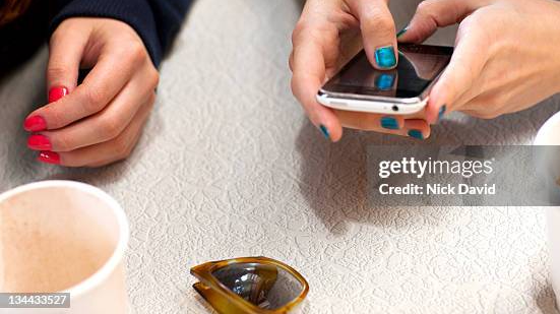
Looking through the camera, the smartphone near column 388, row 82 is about 27 inches away.
